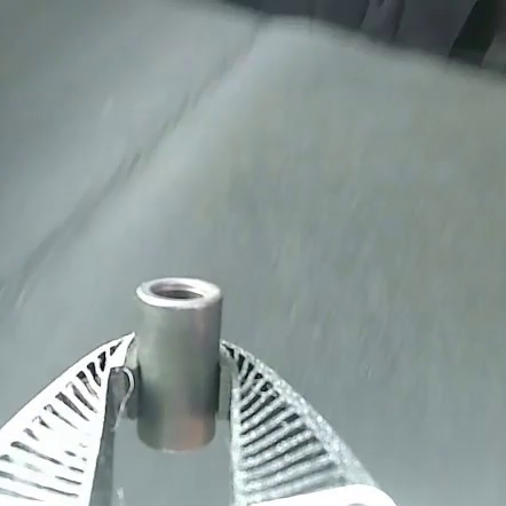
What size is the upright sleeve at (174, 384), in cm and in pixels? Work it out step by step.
True size ≈ 4.1 cm
Endpoints: (171, 450), (181, 278)
Apparent size = √((181 − 171)² + (450 − 278)²) = 172 px
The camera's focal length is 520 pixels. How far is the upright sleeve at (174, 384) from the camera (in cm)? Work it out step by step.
Distance from the camera = focal length × true size ÷ apparent size = 520 × 4.1 ÷ 172 = 12.4 cm
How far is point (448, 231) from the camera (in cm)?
32.4
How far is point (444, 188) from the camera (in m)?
0.34
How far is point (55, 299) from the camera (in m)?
0.30
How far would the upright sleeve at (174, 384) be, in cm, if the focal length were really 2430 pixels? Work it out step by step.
Distance from the camera = focal length × true size ÷ apparent size = 2430 × 4.1 ÷ 172 = 57.9 cm
